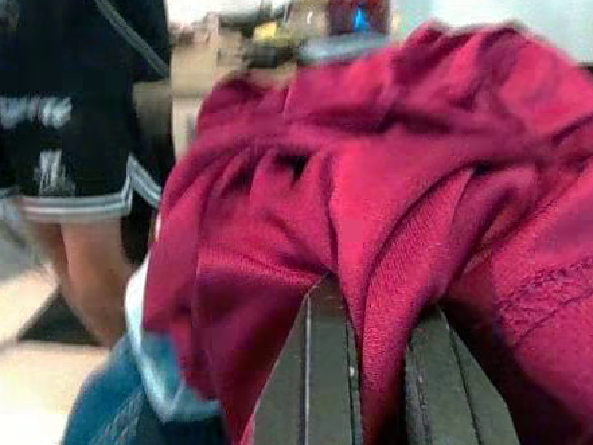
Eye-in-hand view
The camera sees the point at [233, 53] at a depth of 110.1 cm.
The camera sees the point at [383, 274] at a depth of 8.5 cm.
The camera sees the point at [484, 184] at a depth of 10.3 cm.
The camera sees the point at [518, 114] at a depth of 16.3 cm.
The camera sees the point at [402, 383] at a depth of 7.7 cm.
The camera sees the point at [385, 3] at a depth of 97.1 cm.
